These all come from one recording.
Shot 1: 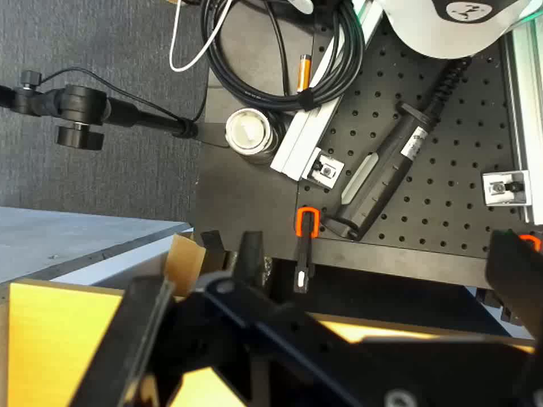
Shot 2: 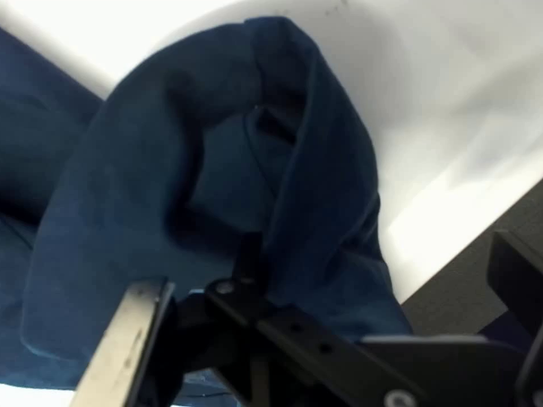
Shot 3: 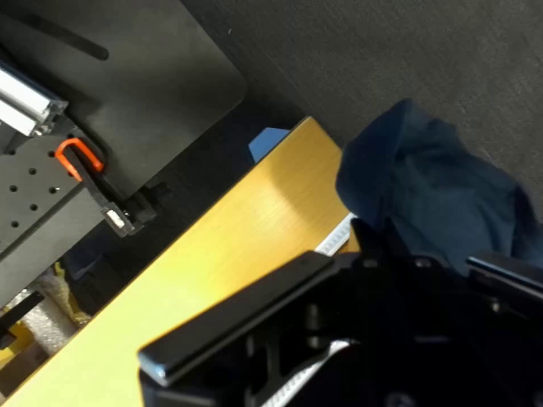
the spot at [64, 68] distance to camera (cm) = 42.8
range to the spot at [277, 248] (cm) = 47.6
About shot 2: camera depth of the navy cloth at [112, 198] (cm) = 16.7
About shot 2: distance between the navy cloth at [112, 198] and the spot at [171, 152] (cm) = 3.0
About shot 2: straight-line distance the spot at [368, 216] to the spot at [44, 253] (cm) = 13.7
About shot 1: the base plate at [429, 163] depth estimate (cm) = 52.1
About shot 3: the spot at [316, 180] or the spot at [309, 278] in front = spot at [309, 278]
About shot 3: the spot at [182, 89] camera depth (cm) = 44.1
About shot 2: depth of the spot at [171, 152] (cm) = 16.3
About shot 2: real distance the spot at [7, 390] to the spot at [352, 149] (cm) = 24.5
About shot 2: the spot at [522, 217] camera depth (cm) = 136.2
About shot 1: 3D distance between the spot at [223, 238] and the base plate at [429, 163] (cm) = 29.6
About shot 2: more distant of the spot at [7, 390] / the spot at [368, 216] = spot at [7, 390]
